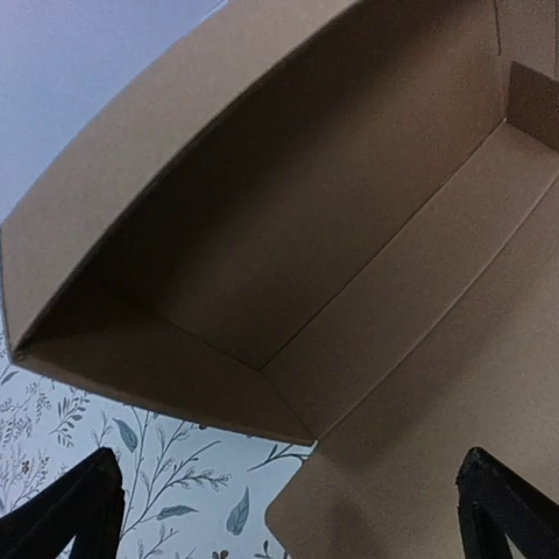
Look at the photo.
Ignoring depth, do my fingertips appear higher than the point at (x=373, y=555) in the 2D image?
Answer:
yes
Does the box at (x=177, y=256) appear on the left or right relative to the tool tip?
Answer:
left
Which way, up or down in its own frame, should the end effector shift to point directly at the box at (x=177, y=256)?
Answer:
up
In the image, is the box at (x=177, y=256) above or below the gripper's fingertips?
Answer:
above
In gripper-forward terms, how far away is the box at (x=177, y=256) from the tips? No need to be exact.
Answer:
8 cm
